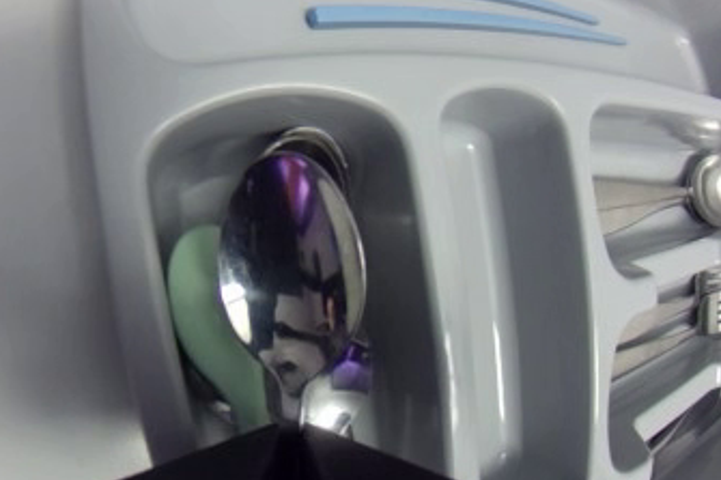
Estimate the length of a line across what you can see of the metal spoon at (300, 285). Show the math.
Real span: about 3.1 cm
Endpoints: (220, 285), (364, 285)
Apparent span = 364 - 220 = 144 px
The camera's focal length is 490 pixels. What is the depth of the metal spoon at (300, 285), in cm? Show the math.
Depth = focal length * real span / apparent span = 490 * 3.1 / 144 = 10.5 cm
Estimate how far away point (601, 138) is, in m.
0.17
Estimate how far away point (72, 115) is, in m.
0.12
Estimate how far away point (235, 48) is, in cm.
12.8
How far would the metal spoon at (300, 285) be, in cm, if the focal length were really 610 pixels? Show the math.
Depth = focal length * real span / apparent span = 610 * 3.1 / 144 = 13.1 cm
